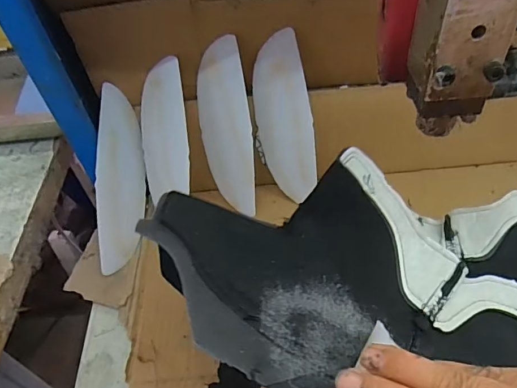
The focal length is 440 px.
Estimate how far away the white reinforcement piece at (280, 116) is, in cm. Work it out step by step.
Edge pixels: (278, 31), (299, 203)
Actual span: about 21.6 cm
Span in pixels = sqrt((299 - 278)^2 + (203 - 31)^2) = 173 px
Distance = focal length * actual span / span in pixels = 440 * 21.6 / 173 = 54.9 cm
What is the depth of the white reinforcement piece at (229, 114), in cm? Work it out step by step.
Edge pixels: (220, 36), (250, 216)
Actual span: about 22.5 cm
Span in pixels = sqrt((250 - 220)^2 + (216 - 36)^2) = 182 px
Distance = focal length * actual span / span in pixels = 440 * 22.5 / 182 = 54.4 cm
